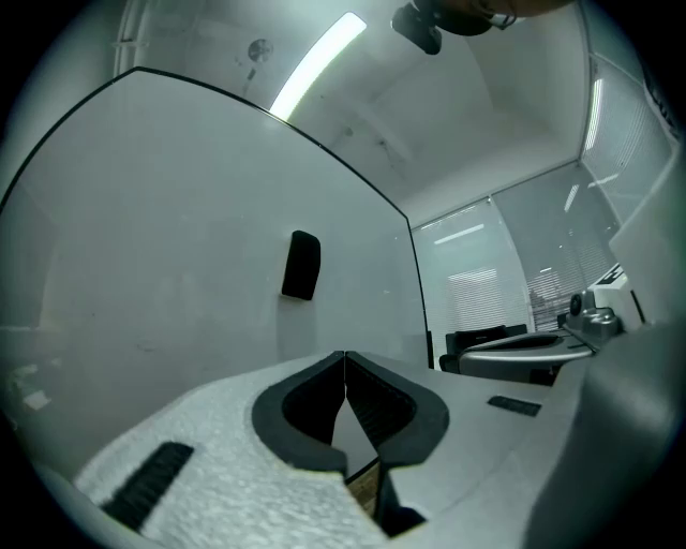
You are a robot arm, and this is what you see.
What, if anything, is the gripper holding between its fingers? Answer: Nothing
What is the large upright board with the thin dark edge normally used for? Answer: Writing and drawing with markers
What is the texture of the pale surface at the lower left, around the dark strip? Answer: Rough and mottled
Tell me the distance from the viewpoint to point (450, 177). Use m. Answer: roughly 1.669 m
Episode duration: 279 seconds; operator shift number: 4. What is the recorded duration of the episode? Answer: The recorded duration of the episode is 279 seconds.
